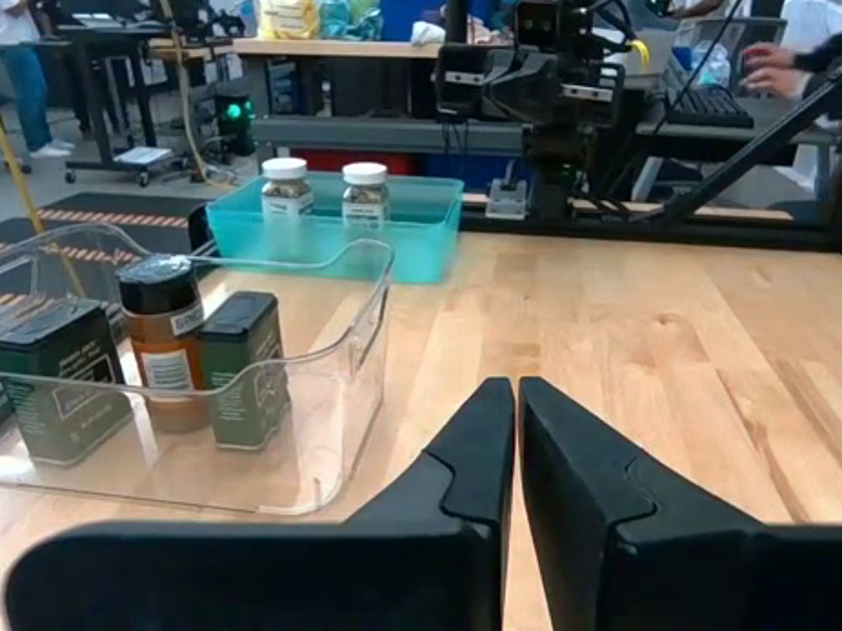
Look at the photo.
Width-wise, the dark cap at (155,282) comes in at 4.2 cm.
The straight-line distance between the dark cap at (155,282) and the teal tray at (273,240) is 27.5 cm.
